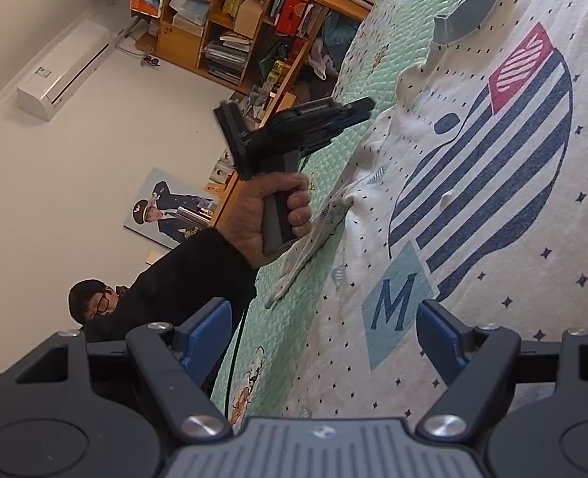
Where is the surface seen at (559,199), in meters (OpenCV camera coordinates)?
(0.100, -0.013, 0.133)

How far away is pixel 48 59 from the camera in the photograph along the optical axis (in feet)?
7.43

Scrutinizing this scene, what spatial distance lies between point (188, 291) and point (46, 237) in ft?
6.61

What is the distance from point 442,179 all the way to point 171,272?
13.49 inches

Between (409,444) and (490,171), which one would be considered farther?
(490,171)

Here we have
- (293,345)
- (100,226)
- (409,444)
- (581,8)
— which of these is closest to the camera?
(409,444)

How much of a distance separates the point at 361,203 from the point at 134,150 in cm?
231.9

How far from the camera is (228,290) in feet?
1.58

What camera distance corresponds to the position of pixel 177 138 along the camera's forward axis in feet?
8.27

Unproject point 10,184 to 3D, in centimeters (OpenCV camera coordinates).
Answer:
(-172.5, -28.6, 204.9)

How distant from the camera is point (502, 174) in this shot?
182 mm

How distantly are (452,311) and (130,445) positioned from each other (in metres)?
0.16

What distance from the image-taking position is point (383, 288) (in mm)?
269

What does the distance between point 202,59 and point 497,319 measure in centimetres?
293.9

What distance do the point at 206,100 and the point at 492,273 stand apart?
282.8 centimetres

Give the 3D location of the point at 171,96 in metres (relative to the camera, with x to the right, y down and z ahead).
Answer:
(-0.861, -0.964, 2.638)

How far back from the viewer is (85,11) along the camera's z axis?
8.712ft

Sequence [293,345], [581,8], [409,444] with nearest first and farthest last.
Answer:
[409,444] < [581,8] < [293,345]

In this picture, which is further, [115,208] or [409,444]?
[115,208]

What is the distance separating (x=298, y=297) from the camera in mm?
526

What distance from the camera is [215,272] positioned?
480 millimetres

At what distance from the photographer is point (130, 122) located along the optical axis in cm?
246.1

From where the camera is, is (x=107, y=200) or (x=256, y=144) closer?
(x=256, y=144)
